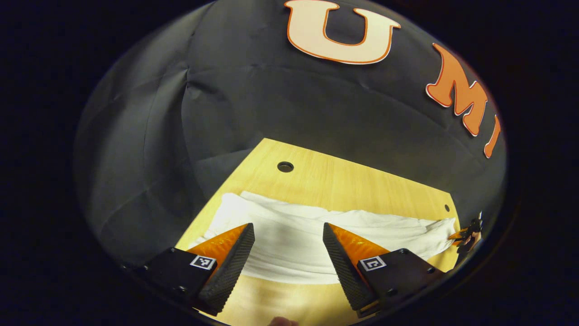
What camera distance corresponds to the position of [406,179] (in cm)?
53.6

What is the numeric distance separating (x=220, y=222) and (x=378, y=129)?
60.5 centimetres

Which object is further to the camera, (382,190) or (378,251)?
(382,190)

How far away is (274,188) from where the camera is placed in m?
0.43

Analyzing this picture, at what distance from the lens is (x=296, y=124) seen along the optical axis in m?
0.55

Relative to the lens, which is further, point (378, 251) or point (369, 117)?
point (369, 117)

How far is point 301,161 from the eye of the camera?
54.6cm

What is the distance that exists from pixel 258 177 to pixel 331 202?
0.25m

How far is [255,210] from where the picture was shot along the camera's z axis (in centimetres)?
34.0

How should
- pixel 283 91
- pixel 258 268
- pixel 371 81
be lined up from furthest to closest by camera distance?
pixel 283 91, pixel 371 81, pixel 258 268

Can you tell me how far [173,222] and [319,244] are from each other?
561 mm

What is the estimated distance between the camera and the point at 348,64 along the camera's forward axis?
0.31 meters

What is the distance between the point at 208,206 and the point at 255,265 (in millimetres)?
218

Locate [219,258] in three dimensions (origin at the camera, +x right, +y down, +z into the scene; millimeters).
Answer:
(-49, 74, 73)

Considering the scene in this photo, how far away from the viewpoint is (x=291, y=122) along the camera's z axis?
1.795ft

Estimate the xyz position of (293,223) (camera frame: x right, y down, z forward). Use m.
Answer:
(0.012, 0.157, 0.321)

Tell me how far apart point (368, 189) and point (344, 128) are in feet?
0.88

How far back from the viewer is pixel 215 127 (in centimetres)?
54.9

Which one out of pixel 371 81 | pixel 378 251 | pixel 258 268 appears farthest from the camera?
pixel 371 81

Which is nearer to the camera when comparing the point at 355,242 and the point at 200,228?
the point at 355,242

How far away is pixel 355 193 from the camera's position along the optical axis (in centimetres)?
44.8

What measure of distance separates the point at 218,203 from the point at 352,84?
57.0cm

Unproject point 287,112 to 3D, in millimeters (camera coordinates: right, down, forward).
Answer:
(-4, -233, 516)
